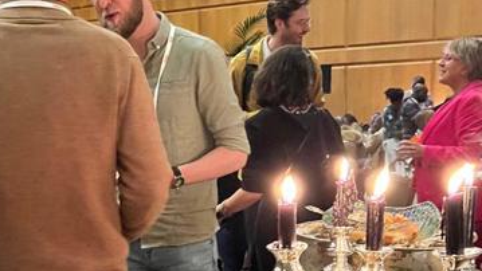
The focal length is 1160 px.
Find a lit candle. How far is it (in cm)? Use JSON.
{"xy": [454, 216], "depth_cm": 146.8}
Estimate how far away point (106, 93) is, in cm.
222.6
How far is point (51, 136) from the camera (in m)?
2.189
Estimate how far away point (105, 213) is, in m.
2.314
